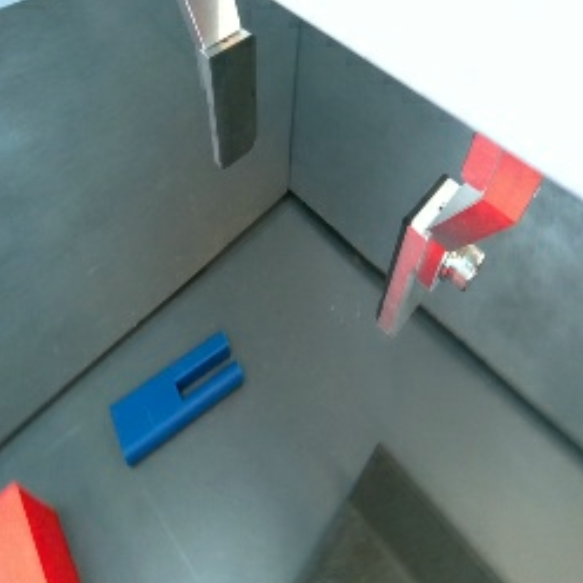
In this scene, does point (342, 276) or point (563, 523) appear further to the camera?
point (342, 276)

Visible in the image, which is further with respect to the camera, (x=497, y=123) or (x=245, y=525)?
(x=245, y=525)

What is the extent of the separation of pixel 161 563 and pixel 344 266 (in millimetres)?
248

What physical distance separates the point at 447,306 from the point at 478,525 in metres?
0.134

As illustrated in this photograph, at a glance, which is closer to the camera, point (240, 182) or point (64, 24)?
point (64, 24)

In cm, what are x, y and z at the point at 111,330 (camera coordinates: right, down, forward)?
(-15.6, 2.5, 31.5)

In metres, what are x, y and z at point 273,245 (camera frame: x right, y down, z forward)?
(-0.019, -0.036, 0.385)

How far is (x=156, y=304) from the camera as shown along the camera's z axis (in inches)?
13.21

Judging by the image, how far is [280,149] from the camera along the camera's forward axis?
1.324 feet

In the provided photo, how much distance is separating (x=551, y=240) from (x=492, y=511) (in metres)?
0.165

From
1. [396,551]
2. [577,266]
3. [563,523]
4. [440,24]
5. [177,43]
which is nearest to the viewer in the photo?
[440,24]

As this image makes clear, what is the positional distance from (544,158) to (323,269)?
0.307m

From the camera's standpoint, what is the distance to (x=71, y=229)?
11.65 inches

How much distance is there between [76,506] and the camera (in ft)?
0.860

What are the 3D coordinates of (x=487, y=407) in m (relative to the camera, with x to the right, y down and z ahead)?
(0.163, 0.073, 0.308)

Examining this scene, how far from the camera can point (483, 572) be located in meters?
0.220

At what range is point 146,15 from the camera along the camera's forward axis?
32.3cm

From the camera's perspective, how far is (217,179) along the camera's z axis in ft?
1.194

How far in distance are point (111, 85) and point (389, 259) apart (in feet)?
0.901

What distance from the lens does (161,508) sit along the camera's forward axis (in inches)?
10.37

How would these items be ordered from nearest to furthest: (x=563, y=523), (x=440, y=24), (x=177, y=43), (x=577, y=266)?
(x=440, y=24) → (x=563, y=523) → (x=577, y=266) → (x=177, y=43)

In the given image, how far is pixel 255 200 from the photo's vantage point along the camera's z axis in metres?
0.388

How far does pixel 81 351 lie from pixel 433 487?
293 millimetres
